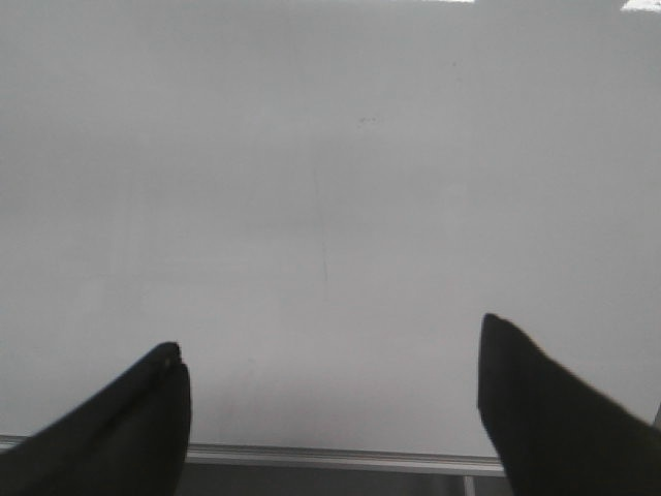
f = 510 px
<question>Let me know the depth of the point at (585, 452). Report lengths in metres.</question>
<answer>0.074m.</answer>
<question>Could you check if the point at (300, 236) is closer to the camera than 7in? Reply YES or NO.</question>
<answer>NO.</answer>
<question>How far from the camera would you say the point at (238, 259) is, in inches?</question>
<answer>12.5in.</answer>
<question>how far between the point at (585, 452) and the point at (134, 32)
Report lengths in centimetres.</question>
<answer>27.2cm.</answer>
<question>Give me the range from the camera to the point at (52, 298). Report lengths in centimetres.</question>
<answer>33.0cm.</answer>
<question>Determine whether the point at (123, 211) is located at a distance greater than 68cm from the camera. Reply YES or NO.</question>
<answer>NO.</answer>
